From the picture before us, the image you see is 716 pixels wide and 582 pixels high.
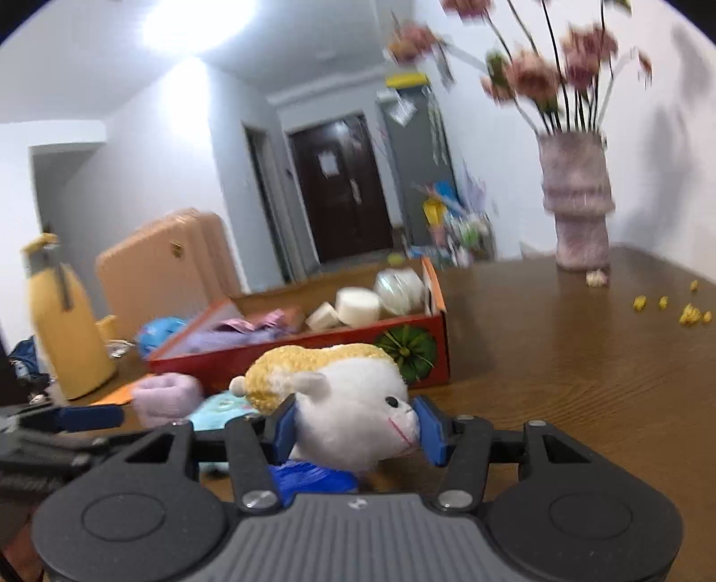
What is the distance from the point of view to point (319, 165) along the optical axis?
441.1cm

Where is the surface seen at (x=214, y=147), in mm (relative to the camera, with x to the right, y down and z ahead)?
(-1283, -1557, 2445)

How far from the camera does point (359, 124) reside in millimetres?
4114

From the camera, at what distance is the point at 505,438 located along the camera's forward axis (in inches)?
3.48

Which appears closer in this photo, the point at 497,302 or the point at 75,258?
the point at 497,302

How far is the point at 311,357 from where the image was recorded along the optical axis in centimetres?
17.1

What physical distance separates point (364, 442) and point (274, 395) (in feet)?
0.201

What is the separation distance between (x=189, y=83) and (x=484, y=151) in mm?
2633

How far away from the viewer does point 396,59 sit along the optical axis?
344mm

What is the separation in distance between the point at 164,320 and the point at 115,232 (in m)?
3.332

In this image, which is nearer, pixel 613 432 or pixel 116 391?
pixel 613 432

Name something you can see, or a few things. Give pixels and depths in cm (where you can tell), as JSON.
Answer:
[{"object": "yellow bottle", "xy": [63, 322]}, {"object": "yellow-and-white plush sheep", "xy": [349, 403], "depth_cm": 13.4}]

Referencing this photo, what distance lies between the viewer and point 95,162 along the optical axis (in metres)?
2.482

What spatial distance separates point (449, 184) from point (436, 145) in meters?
0.382

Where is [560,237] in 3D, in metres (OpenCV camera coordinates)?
(0.352, -0.150, 0.494)

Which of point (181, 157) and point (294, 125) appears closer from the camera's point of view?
point (181, 157)

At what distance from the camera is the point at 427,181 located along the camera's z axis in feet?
9.113

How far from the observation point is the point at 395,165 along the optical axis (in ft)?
9.095
